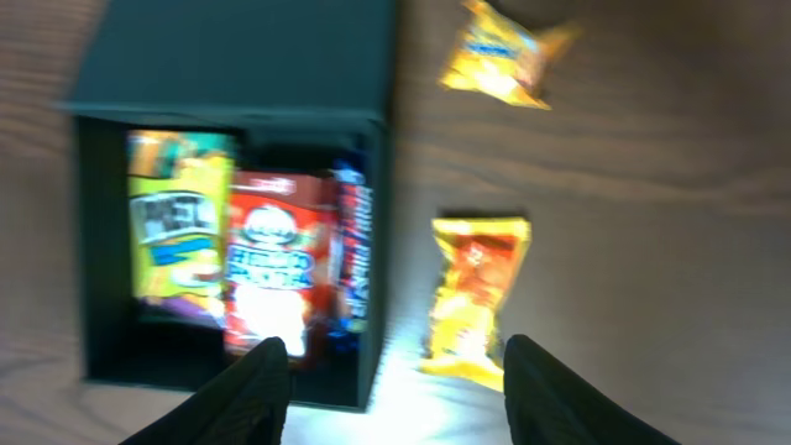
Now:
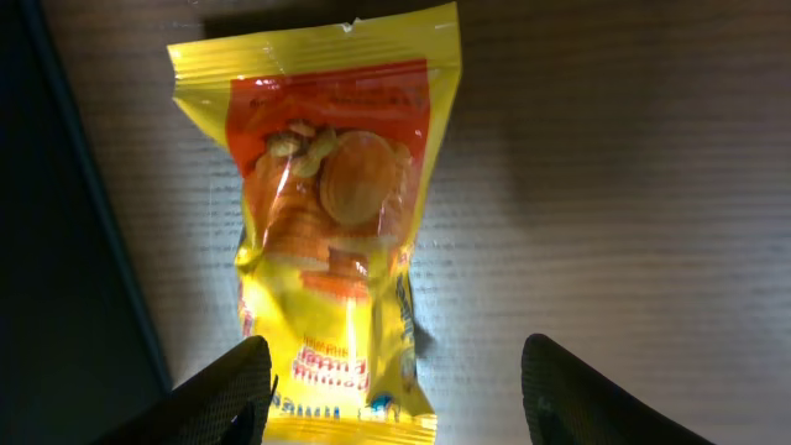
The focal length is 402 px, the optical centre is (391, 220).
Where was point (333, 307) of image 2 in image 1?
[477, 311]
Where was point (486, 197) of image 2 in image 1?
[532, 282]
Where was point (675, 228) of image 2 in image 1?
[609, 305]
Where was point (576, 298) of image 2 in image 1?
[568, 332]
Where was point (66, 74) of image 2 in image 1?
[389, 221]
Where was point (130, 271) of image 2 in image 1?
[385, 295]
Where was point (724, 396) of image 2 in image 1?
[642, 395]
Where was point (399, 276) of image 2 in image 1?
[499, 306]
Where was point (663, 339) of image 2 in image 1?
[609, 358]
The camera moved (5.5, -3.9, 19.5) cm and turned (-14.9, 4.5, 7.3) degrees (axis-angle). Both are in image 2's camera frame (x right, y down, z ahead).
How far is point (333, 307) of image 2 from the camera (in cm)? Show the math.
In image 1: (477, 311)
Lens distortion: small
With the camera's turn undone = (477, 311) rotated by (14.9, -4.5, -7.3) degrees = (447, 195)
Parallax in x = 447 − 333 = 114 px
Pixels from centre = 447 − 391 = 56 px
Depth = (focal length × move right − pixels from centre × move ahead) ÷ parallax = (402 × 5.5 − 56 × 19.5) ÷ 114 = (2211 − 1092) ÷ 114 = 1119 ÷ 114 = 9.8 cm
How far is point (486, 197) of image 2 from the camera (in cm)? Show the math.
In image 1: (532, 282)
Lens distortion: small
With the camera's turn undone = (532, 282) rotated by (14.9, -4.5, -7.3) degrees = (497, 161)
Parallax in y = 161 − 197 = -36 px
Pixels from centre = 161 − 220 = -59 px
Depth = (focal length × move down − pixels from centre × move ahead) ÷ parallax = (402 × (-3.9) − (-59) × 19.5) ÷ (-36) = (-1567.8 − (-1150.5)) ÷ (-36) = -417.3 ÷ (-36) = 11.6 cm
